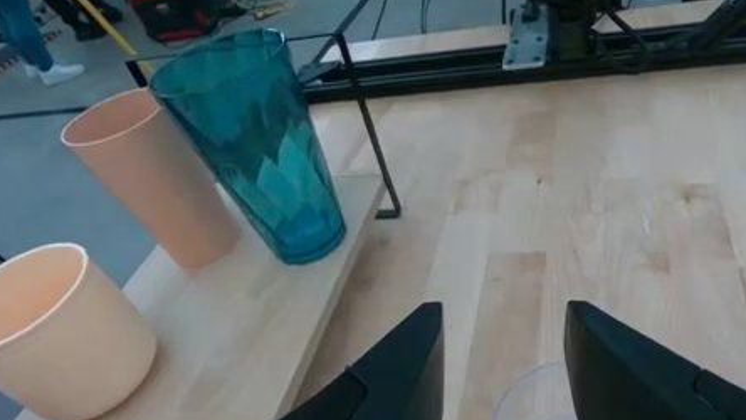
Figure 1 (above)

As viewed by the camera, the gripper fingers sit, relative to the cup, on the right.
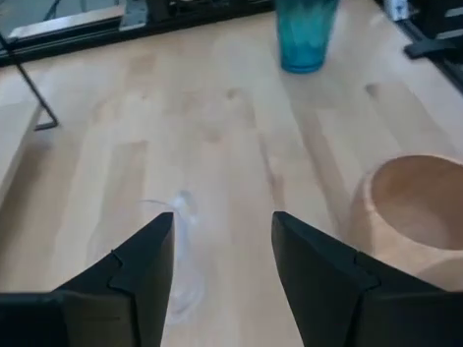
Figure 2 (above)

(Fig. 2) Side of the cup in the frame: right.
